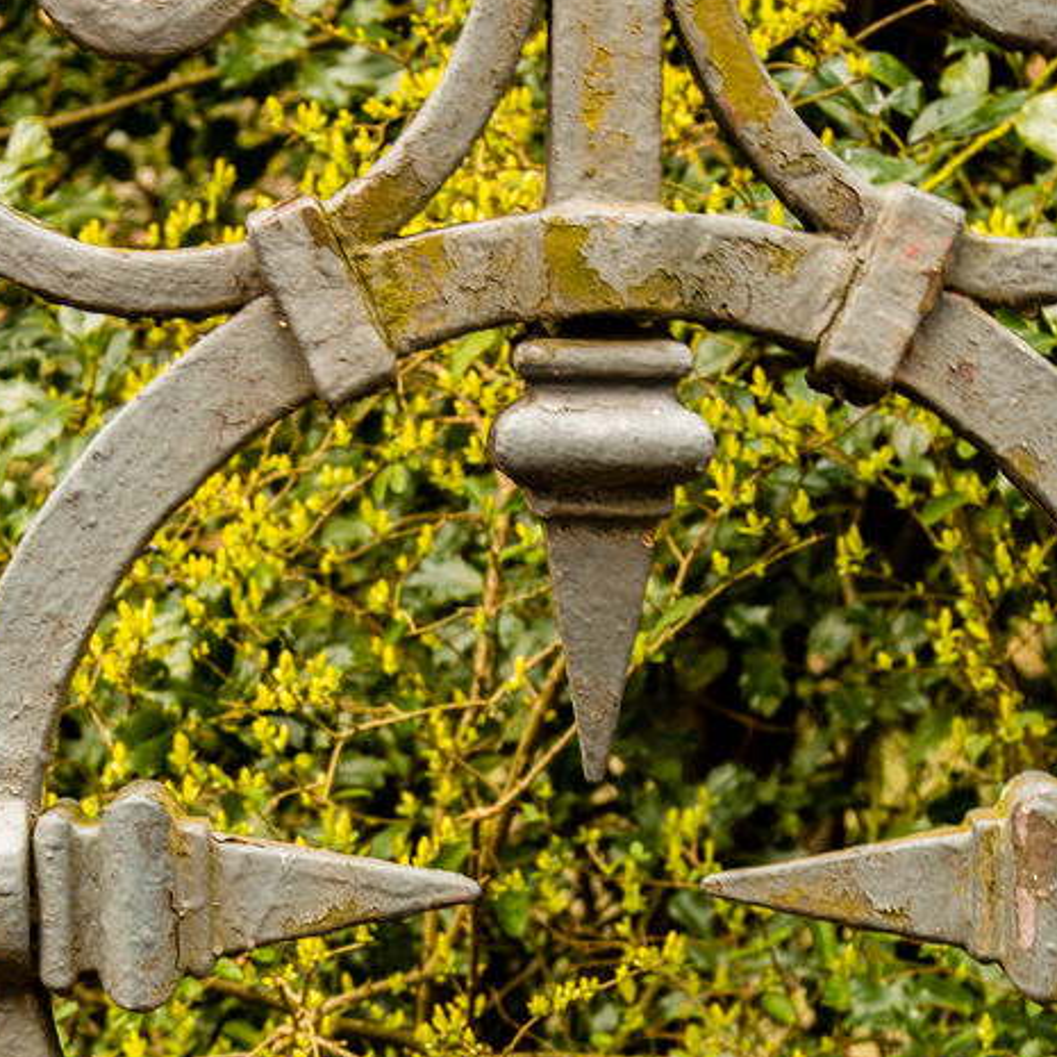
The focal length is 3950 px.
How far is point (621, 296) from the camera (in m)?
0.893
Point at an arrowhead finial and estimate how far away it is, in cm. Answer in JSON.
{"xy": [598, 496], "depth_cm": 90.1}
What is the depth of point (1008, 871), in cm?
89.8
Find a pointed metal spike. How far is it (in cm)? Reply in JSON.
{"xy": [878, 887], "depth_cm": 90.4}
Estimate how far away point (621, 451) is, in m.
0.890
